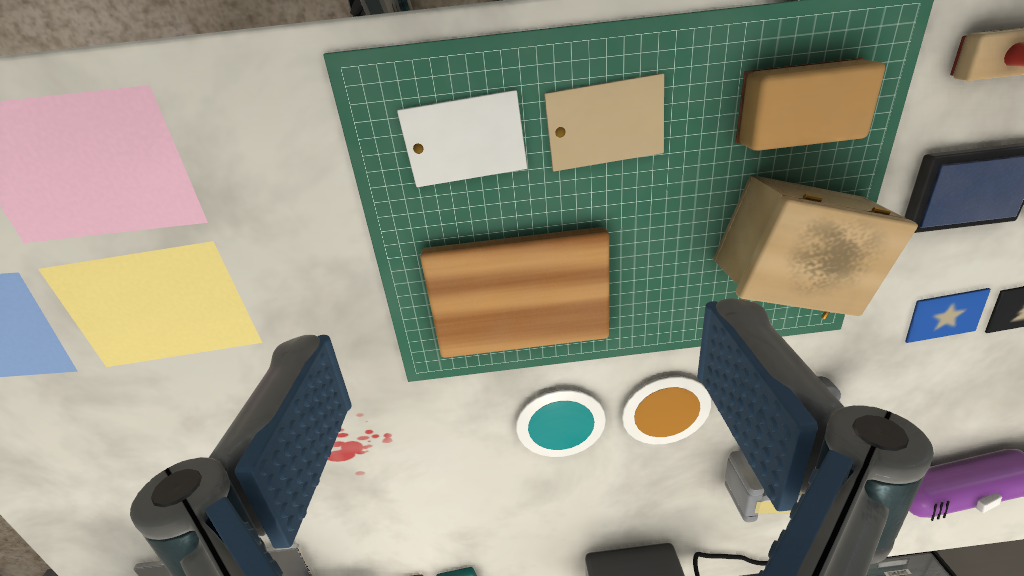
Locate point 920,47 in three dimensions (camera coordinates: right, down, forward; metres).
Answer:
(0.308, -0.181, 0.378)

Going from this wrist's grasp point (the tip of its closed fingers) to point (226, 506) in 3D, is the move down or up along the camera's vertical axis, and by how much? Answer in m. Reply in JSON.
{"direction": "down", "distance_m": 0.019}

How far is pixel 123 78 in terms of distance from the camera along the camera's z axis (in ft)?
1.157

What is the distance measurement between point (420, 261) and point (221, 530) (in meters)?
0.362

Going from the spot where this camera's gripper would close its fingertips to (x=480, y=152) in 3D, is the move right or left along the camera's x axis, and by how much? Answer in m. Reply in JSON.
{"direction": "left", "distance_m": 0.026}

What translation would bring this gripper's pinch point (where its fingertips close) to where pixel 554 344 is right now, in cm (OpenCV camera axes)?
(4.0, 3.8, 35.5)

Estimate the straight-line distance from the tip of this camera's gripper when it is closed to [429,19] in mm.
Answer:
301

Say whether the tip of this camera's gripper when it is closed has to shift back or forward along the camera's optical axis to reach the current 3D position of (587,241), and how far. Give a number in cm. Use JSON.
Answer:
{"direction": "forward", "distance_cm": 28.5}

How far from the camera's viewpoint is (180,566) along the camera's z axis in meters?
0.088

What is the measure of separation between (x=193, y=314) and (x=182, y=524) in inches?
16.99

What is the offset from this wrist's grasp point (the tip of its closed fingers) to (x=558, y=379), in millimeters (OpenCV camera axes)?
(46, 77, 382)

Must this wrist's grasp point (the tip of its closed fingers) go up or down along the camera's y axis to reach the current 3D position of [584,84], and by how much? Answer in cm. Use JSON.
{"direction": "up", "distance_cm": 16.9}

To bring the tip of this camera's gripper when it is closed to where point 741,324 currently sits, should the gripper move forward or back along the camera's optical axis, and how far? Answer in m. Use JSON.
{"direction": "back", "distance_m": 0.019}

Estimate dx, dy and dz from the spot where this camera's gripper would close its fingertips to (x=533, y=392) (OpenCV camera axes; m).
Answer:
(0.020, 0.091, 0.388)

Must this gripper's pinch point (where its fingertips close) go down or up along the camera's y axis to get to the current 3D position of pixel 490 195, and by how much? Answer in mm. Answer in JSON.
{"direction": "up", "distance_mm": 93}

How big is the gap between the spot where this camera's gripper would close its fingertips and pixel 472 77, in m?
0.289

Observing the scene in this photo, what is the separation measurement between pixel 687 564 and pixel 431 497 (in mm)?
382

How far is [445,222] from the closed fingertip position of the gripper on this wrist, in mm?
299

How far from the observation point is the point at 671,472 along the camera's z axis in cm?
60.1

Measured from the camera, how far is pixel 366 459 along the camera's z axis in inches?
21.80
